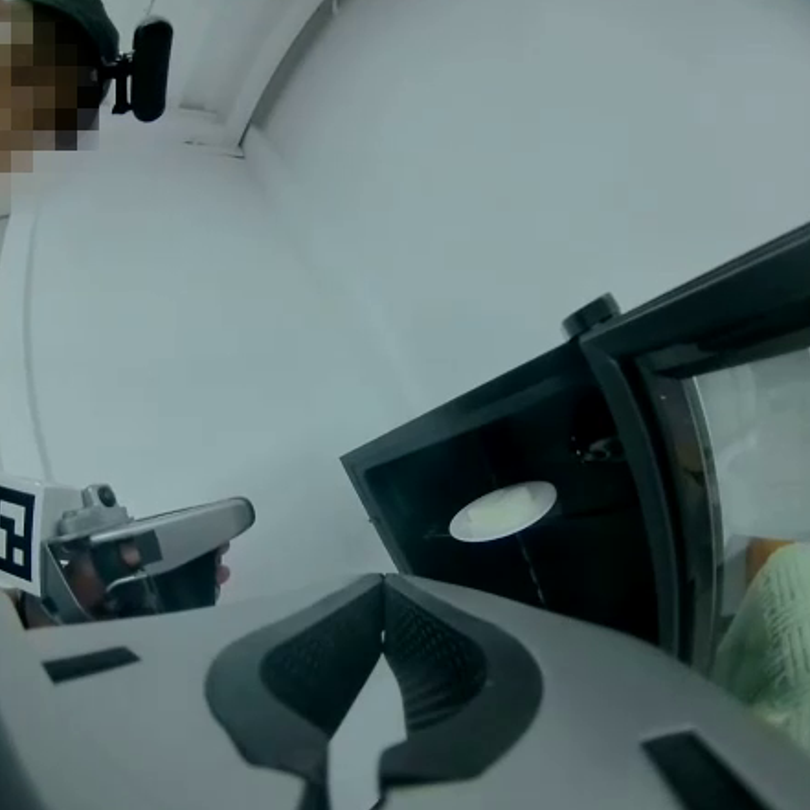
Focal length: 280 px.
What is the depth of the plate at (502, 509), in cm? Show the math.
Actual size: about 15.6 cm
Edge pixels: (448, 531), (558, 494)
Size in the image = sqrt((558 - 448)^2 + (531 - 494)^2) = 116 px
Distance = focal length * actual size / size in the image = 280 * 15.6 / 116 = 37.7 cm
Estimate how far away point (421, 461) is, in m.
0.472
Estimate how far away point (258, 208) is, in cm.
92.0
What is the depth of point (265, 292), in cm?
84.6
